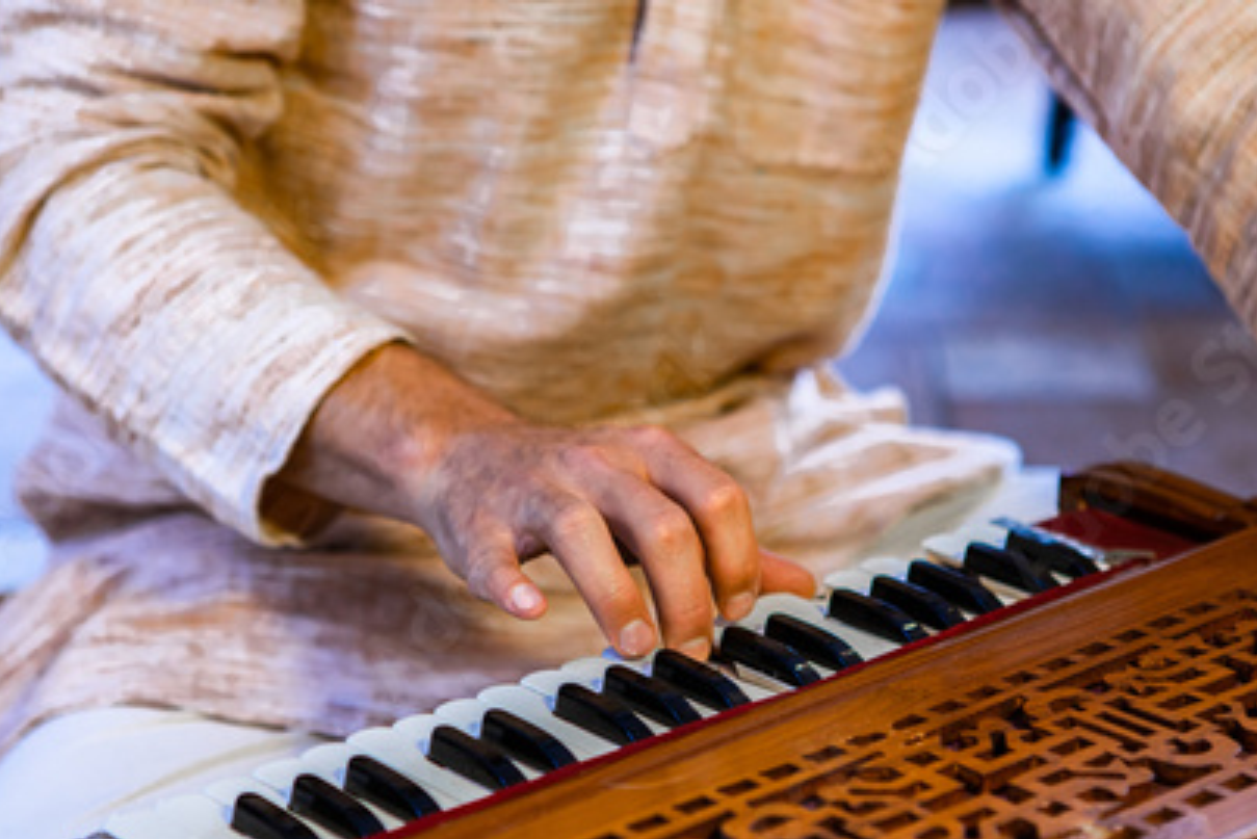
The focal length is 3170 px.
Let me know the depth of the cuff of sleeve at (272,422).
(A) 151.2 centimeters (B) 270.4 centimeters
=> (A) 151.2 centimeters
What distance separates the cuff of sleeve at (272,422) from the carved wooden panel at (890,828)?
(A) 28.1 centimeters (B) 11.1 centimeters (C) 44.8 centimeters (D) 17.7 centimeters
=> (C) 44.8 centimeters
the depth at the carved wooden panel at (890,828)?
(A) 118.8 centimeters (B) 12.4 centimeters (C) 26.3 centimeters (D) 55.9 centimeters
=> (A) 118.8 centimeters
